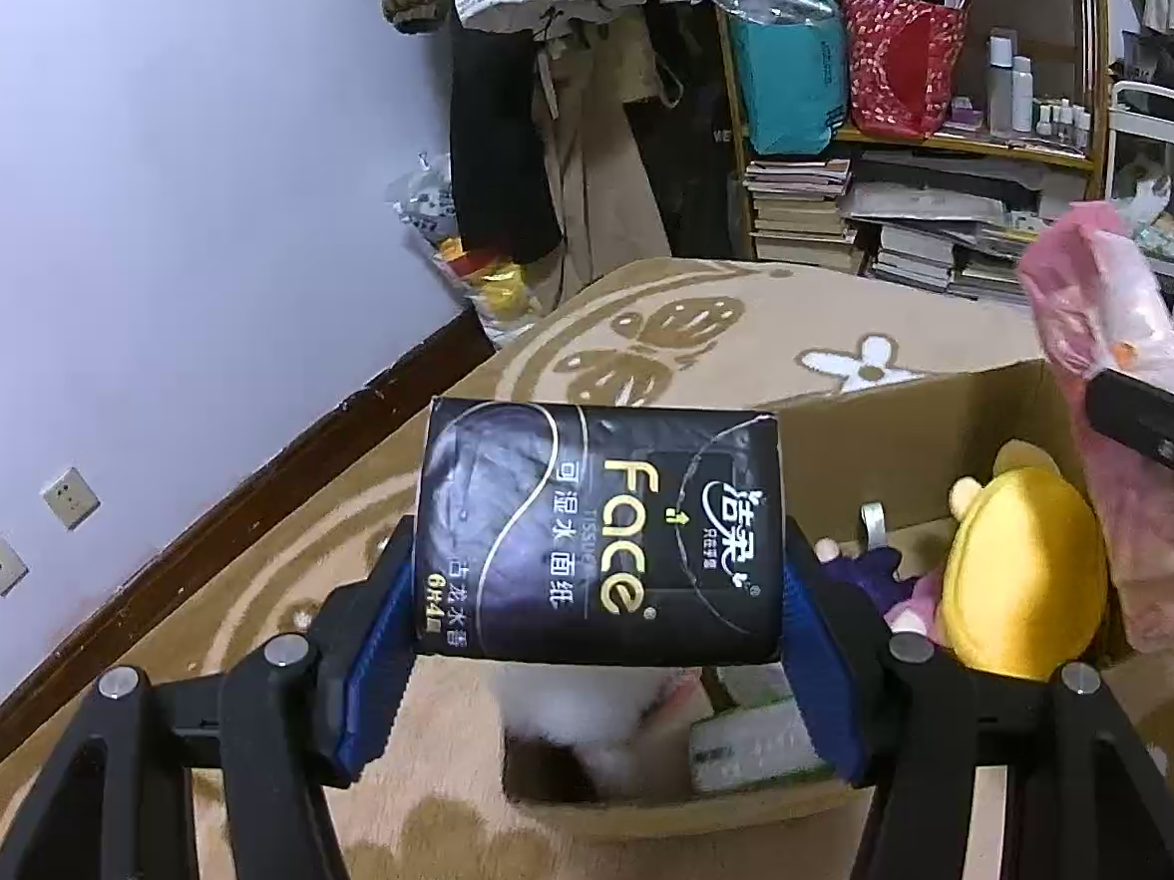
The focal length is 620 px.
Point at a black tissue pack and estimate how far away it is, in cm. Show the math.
Pixel: (570, 534)
Opposite edges: (594, 662), (604, 407)
Apparent size = √((604 - 594)² + (662 - 407)²) = 255 px
Physical size ≈ 4.3 cm
Depth = focal length · physical size / apparent size = 620 · 4.3 / 255 = 10.5 cm
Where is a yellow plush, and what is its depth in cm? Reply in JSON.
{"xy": [1024, 574], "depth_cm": 17.3}
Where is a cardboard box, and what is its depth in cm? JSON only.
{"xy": [897, 443], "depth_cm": 24.7}
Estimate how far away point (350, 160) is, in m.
1.065
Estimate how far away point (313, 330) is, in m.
1.091
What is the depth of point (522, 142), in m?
1.025
